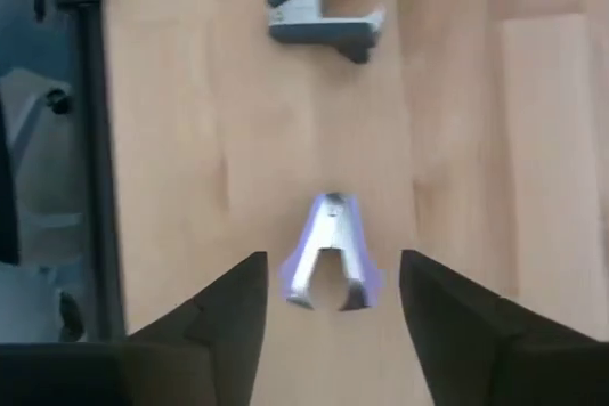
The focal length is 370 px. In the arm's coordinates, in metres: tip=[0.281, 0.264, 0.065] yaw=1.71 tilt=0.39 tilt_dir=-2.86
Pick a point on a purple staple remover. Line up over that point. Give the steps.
Purple staple remover: at (333, 228)
Spot straight below the gripper: (332, 247)
Gap right in the image: about 0.000 m
Gap up in the image: about 0.009 m
Image right, in the arm's axes = (cos(yaw), sin(yaw)) = (cos(1.71), sin(1.71)) = (-0.139, 0.990)
Image up, in the arm's axes = (-sin(yaw), cos(yaw)) = (-0.990, -0.139)
Move = gap right * image right + gap up * image up = 0.000 * (-0.139, 0.990) + 0.009 * (-0.990, -0.139) = (-0.009, -0.001) m
Target = tip + move = (0.281, 0.264) + (-0.009, -0.001) = (0.272, 0.263) m
Distance to move = sqrt((-0.009)^2 + (-0.001)^2) = 0.009 m
Lined up to begin with (within 0.02 m)? 0.009 < 0.02, so yes
